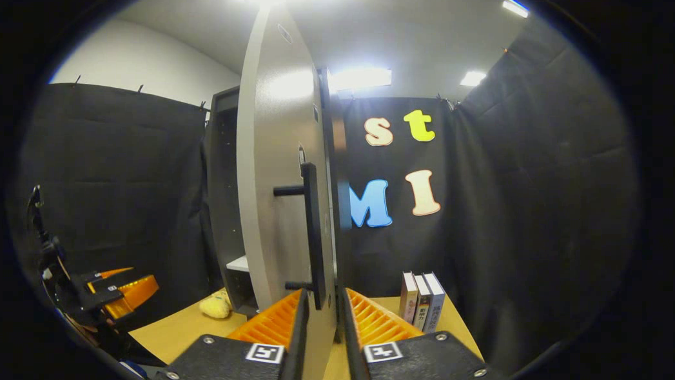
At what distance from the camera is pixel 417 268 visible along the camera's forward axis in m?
1.040

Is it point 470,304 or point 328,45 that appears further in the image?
point 328,45

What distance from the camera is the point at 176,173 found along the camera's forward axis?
97.2 centimetres

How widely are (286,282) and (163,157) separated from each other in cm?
127.4

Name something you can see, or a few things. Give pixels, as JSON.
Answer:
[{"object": "long dark bar handle", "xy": [311, 231]}]

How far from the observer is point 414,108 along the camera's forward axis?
1.280 meters

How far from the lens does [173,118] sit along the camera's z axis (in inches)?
37.71

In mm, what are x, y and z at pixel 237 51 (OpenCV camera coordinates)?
(-1137, -1898, 1707)

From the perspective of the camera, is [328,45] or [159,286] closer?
[159,286]

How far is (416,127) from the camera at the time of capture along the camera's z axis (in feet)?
4.073

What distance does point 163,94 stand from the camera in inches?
42.29

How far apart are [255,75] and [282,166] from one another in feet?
0.312

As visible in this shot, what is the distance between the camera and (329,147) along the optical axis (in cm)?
46.9

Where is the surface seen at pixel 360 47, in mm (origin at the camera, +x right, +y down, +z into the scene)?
(309, -1929, 1891)

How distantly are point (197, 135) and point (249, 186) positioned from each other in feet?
4.400

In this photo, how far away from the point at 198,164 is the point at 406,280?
47.79 inches

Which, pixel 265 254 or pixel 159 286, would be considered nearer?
pixel 265 254

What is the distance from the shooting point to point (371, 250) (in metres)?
1.111
